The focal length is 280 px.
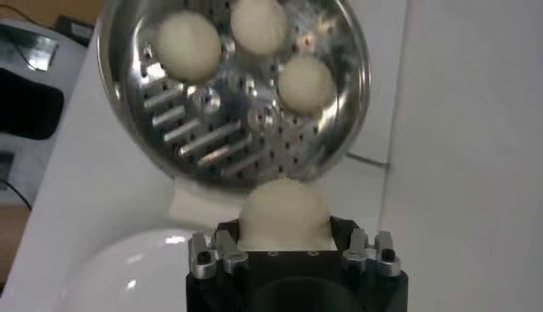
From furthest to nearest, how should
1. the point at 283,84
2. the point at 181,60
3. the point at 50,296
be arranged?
the point at 50,296 → the point at 283,84 → the point at 181,60

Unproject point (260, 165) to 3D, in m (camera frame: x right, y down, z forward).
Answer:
(-0.018, 0.006, 0.367)

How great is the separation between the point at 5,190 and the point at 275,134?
0.925 metres

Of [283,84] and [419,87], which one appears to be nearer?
[283,84]

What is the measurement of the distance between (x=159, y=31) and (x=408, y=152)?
0.460 m

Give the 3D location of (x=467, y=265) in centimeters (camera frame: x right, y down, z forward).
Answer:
(25.8, 14.0, 36.9)

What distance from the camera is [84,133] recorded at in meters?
0.448

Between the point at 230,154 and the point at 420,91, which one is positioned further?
the point at 420,91

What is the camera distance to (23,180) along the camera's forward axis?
2.774 ft

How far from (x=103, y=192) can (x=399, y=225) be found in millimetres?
508

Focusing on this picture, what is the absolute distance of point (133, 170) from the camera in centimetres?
45.8

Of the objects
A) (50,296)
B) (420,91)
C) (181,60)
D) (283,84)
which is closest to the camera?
(181,60)

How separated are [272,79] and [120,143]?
0.276 metres

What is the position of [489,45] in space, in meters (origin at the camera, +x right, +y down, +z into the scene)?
(0.327, -0.176, 0.421)

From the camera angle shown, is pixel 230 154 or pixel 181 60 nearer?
pixel 181 60

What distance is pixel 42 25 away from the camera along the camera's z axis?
108.2 cm

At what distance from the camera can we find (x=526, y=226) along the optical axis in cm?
31.6

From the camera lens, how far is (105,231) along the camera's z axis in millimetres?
436

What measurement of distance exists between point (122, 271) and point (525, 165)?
1.851 ft

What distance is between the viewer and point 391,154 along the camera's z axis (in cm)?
57.4

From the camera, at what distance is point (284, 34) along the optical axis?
1.184 ft

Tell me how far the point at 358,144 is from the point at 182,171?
385 millimetres

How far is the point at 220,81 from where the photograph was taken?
36.1 cm
